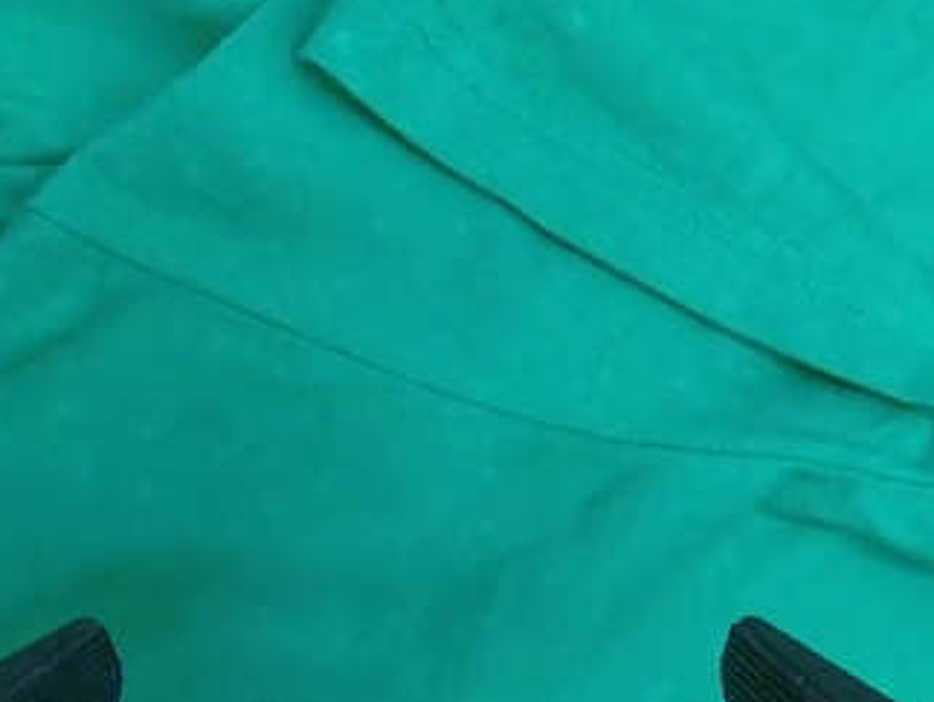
**Question:** Sideways move to line up with the green cloth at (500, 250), please.
**Answer:** right by 0.014 m

**Question:** What forward advance puts the fingertips level with the green cloth?
**Answer:** approximately 0.105 m

